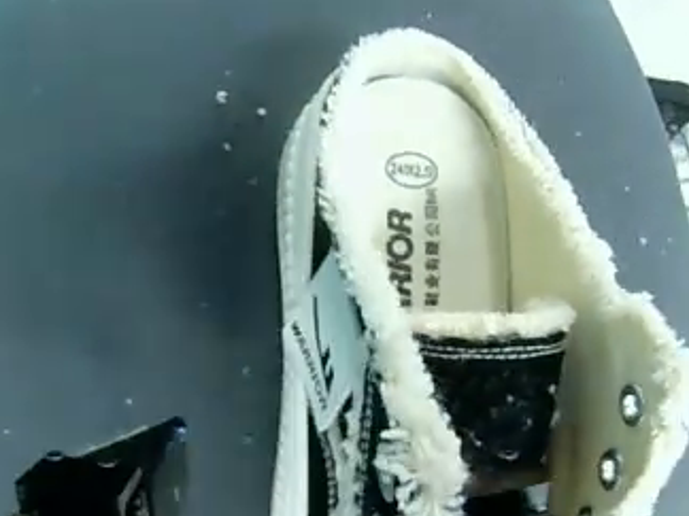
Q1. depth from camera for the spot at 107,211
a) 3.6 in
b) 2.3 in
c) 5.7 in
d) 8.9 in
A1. c)

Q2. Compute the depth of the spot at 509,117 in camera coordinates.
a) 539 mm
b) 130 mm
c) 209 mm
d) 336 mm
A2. b)

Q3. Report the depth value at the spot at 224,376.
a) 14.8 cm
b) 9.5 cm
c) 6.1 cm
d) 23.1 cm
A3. a)

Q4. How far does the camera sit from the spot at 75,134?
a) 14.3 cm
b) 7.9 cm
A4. a)

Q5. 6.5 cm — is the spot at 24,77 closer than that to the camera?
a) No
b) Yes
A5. a)

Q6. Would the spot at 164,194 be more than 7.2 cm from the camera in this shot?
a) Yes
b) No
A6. a)

